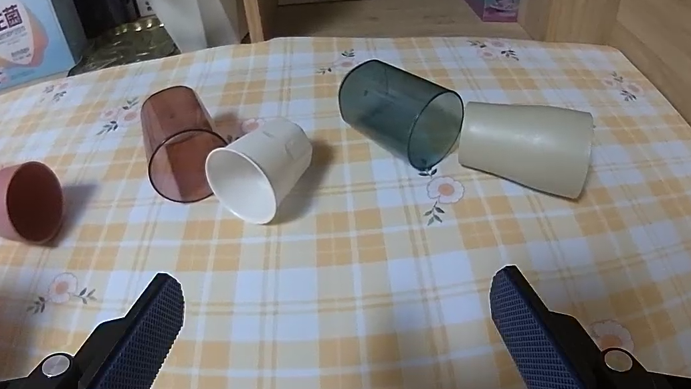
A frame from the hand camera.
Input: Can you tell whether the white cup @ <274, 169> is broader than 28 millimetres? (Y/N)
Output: Y
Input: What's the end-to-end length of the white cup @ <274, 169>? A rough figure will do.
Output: around 84 millimetres
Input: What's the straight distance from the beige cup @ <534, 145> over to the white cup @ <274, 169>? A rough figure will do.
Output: around 193 millimetres
